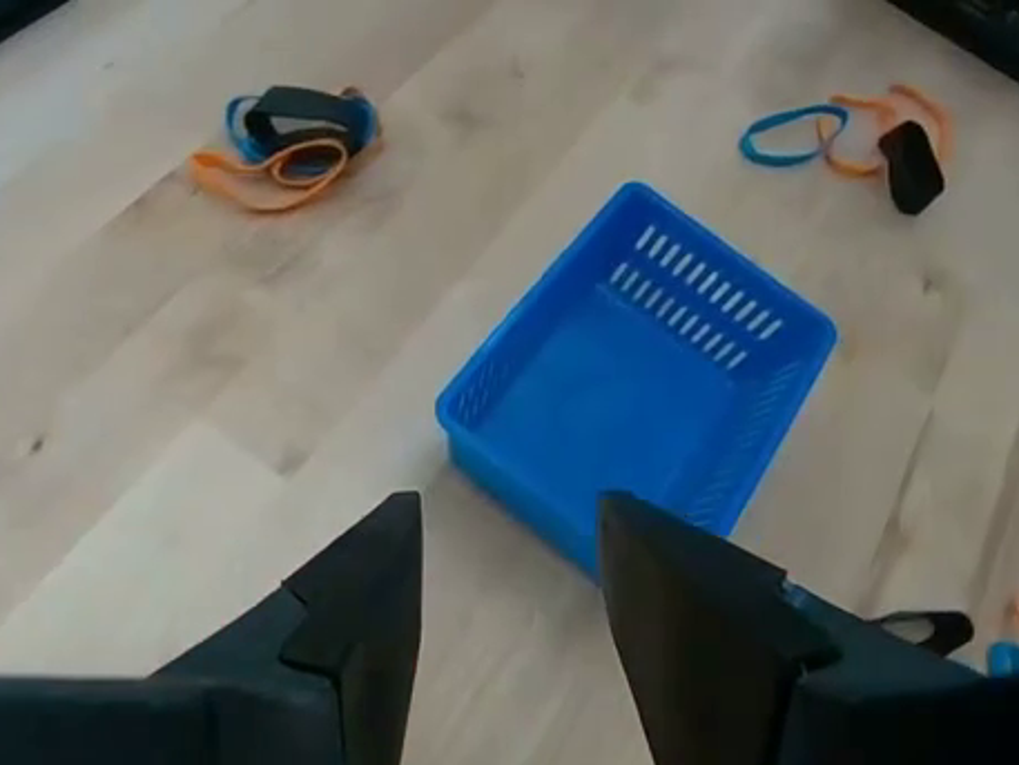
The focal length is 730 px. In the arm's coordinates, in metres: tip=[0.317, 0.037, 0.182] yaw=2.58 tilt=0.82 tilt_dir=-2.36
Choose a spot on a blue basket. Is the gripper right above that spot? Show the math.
Blue basket: at (629, 389)
Where the gripper would land: (357, 667)
Error right in the picture ~ 0.122 m
Error up in the picture ~ 0.126 m
Picture right, in the arm's axes = (cos(yaw), sin(yaw)) = (cos(2.58), sin(2.58)) = (-0.846, 0.533)
Picture up, in the arm's axes = (-sin(yaw), cos(yaw)) = (-0.533, -0.846)
Move = error right * picture right + error up * picture up = 0.122 * (-0.846, 0.533) + 0.126 * (-0.533, -0.846) = (-0.170, -0.042) m
New position = tip + move = (0.317, 0.037) + (-0.170, -0.042) = (0.147, -0.005) m
Length of the move = sqrt((-0.170)**2 + (-0.042)**2) = 0.175 m
Lined up (within 0.02 m)? 0.175 >= 0.02, so no
